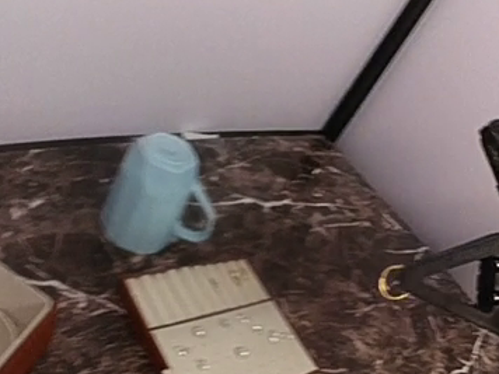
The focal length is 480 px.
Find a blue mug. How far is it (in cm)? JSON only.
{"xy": [157, 181], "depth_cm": 43.8}
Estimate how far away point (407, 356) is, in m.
0.578
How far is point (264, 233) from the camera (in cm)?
61.8
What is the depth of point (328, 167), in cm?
83.1
